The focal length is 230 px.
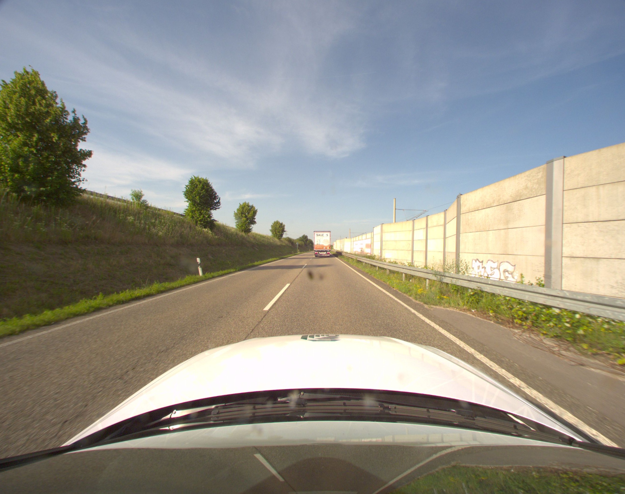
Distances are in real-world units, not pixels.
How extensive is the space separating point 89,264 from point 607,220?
17.5 meters

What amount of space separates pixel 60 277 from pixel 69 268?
835mm

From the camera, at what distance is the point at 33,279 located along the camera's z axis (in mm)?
7149

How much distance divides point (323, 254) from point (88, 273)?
29.2 metres

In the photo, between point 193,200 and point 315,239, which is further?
point 315,239

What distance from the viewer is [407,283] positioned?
368 inches

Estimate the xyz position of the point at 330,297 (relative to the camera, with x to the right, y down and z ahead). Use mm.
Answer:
(420, 1537, 7011)

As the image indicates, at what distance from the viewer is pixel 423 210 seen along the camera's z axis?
30.2 metres

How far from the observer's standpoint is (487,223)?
406 inches

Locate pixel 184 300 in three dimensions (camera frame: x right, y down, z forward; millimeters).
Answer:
(-3717, 1520, 6557)

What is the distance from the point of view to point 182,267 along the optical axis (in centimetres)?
1455

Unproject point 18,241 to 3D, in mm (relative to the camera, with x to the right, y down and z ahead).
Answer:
(-10713, -148, 8391)

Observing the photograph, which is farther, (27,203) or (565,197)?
(27,203)

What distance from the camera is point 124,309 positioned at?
18.2 feet

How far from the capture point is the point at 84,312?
5.25 m

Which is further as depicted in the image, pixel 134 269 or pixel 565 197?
pixel 134 269

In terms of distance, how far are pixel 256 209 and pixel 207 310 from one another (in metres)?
38.1

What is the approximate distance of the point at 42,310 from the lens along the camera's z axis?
16.5 feet

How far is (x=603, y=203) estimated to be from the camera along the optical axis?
6425 millimetres

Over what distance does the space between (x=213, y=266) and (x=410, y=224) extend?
18.7 m

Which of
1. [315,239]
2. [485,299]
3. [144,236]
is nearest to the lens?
[485,299]

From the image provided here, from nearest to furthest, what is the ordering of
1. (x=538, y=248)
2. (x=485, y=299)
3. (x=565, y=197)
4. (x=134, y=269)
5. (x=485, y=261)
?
(x=485, y=299)
(x=565, y=197)
(x=538, y=248)
(x=485, y=261)
(x=134, y=269)

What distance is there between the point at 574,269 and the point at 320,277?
29.1ft
